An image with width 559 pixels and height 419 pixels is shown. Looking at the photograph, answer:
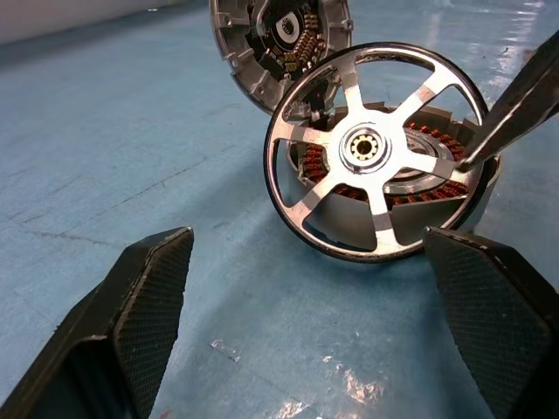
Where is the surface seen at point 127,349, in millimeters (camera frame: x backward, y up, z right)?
(-63, -26, -28)

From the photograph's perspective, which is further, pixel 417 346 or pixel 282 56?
pixel 282 56

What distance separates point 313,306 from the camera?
0.131m

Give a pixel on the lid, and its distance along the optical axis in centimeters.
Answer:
(279, 39), 16.9 centimeters

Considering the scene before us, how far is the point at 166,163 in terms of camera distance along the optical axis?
0.217 metres

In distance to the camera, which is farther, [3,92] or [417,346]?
[3,92]

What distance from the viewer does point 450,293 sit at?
0.087 m

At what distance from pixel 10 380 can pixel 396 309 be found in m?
0.138

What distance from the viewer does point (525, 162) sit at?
0.199 m

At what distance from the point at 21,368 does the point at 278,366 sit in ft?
0.296

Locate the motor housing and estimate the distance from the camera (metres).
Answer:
[438, 188], 0.128 metres

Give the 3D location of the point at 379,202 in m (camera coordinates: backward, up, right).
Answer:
(-0.123, 0.003, 0.036)

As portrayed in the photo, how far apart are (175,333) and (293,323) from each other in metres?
0.049

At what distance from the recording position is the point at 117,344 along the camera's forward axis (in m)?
0.060

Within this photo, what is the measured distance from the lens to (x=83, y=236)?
16.9 centimetres

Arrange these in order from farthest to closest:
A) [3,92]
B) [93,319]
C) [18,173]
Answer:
[3,92], [18,173], [93,319]

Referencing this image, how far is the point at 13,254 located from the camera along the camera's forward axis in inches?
6.40

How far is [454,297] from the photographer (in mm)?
85

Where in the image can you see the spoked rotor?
[377,150]

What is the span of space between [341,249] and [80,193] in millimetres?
157
